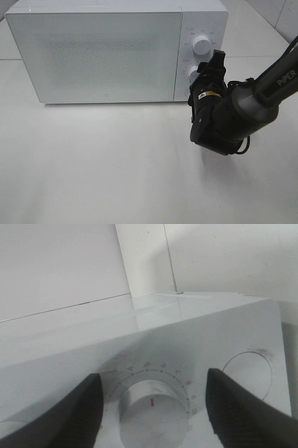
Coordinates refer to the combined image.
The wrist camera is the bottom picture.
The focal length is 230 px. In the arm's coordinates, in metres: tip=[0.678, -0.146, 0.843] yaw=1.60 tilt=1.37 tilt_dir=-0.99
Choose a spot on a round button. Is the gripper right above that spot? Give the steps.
Round button: pixel (247, 373)
Where the gripper would land: (149, 387)
Offset right in the picture ≈ 0.000 m
Offset up in the picture ≈ -0.013 m (measured in the arm's xy plane; from this camera angle, the point appears above the landing spot)
Picture right, in the arm's axes = (cos(yaw), sin(yaw)) = (cos(1.60), sin(1.60)) = (-0.029, 1.000)
Picture up, in the arm's axes = (-sin(yaw), cos(yaw)) = (-1.000, -0.029)
Move = offset right * picture right + offset up * picture up = 0.000 * (-0.029, 1.000) + (-0.013) * (-1.000, -0.029) = (0.013, 0.000) m
Target = tip + move = (0.678, -0.146) + (0.013, 0.000) = (0.691, -0.146) m
Distance to move = sqrt(0.013^2 + 0.000^2) = 0.013 m
Lined up (within 0.02 m)? 0.013 < 0.02, so yes
